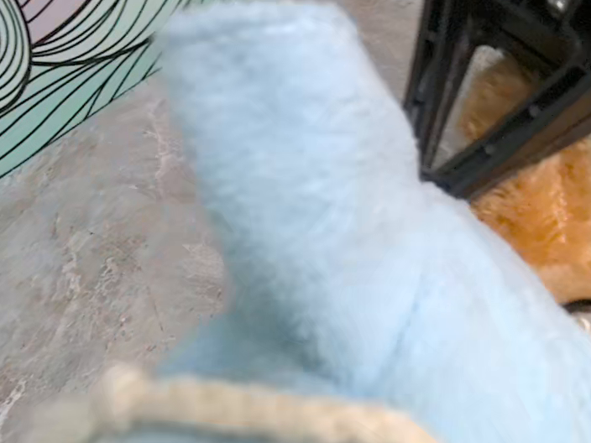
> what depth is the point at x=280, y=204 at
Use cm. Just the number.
6.7
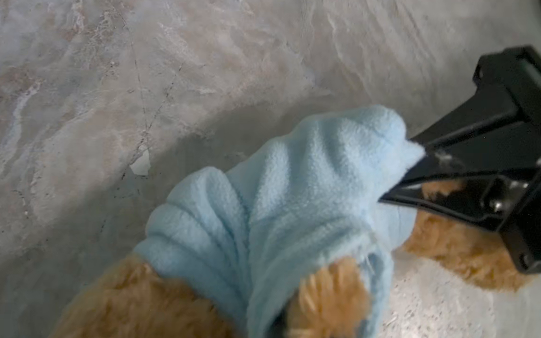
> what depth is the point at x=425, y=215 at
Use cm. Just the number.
18.6
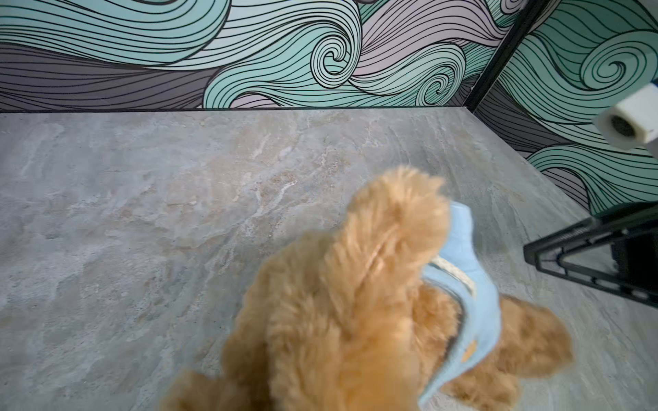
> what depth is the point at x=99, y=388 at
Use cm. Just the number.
19.1
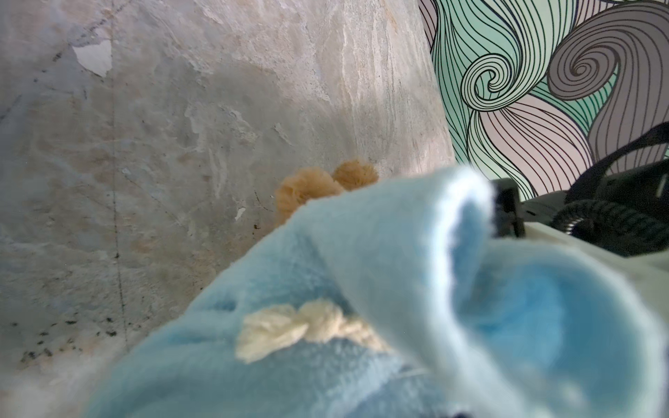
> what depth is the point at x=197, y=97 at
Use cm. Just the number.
16.5
